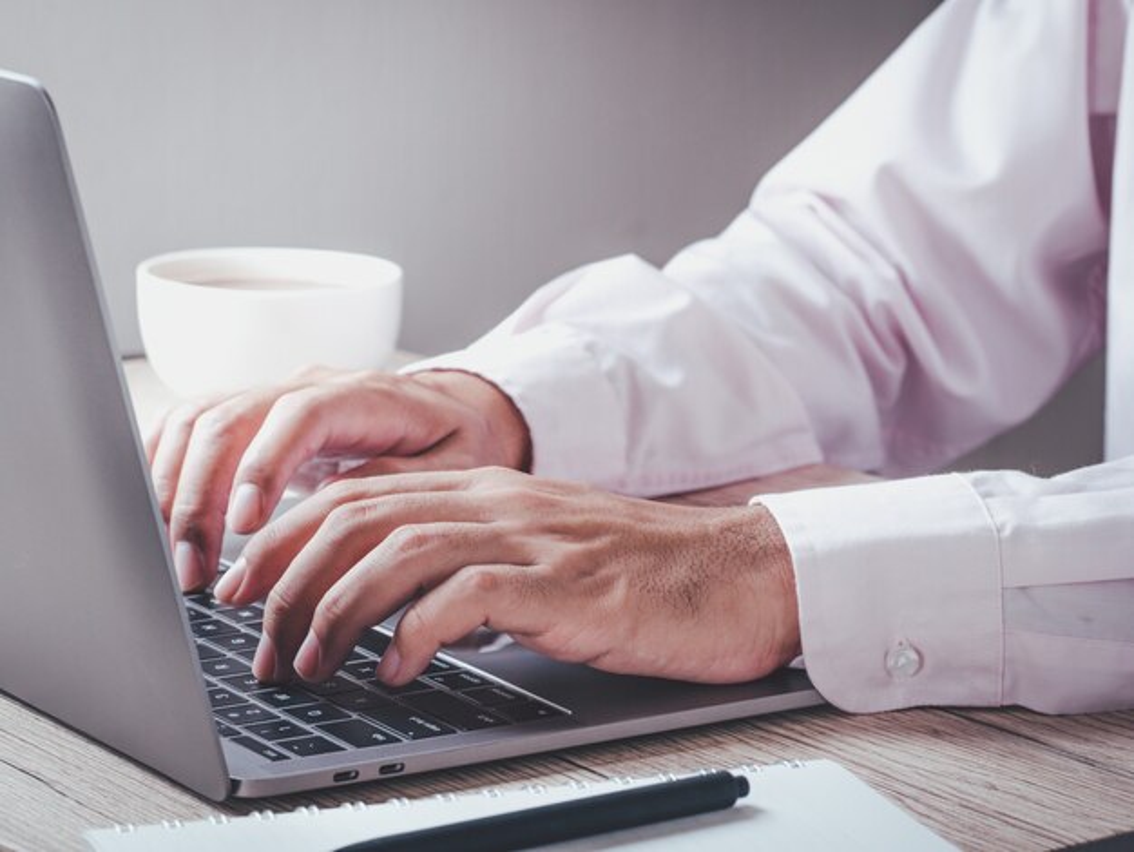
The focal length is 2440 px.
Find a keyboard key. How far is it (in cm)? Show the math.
Position in the image: (453, 711)
Opposite edges: (406, 697), (502, 724)
Size in pixels = sqrt((502 - 406)^2 + (724 - 697)^2) = 100 px
Actual size: about 3.1 cm
Distance = focal length * actual size / size in pixels = 2440 * 3.1 / 100 = 75.6 cm
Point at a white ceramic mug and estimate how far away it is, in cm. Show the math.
Position in the image: (265, 314)
Opposite edges: (140, 323), (401, 305)
Size in pixels = sqrt((401 - 140)^2 + (323 - 305)^2) = 262 px
Actual size: about 12.6 cm
Distance = focal length * actual size / size in pixels = 2440 * 12.6 / 262 = 117.3 cm
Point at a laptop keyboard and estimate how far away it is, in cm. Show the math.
Position in the image: (341, 693)
Opposite edges: (203, 671), (562, 715)
Size in pixels = sqrt((562 - 203)^2 + (715 - 671)^2) = 362 px
Actual size: about 11.2 cm
Distance = focal length * actual size / size in pixels = 2440 * 11.2 / 362 = 75.5 cm
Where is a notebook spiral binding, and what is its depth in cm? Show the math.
Position in the image: (479, 793)
Opposite edges: (115, 831), (799, 760)
Size in pixels = sqrt((799 - 115)^2 + (831 - 760)^2) = 688 px
Actual size: about 19.6 cm
Distance = focal length * actual size / size in pixels = 2440 * 19.6 / 688 = 69.5 cm
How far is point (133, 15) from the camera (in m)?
1.35
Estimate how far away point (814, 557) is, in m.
0.81
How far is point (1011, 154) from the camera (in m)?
1.27
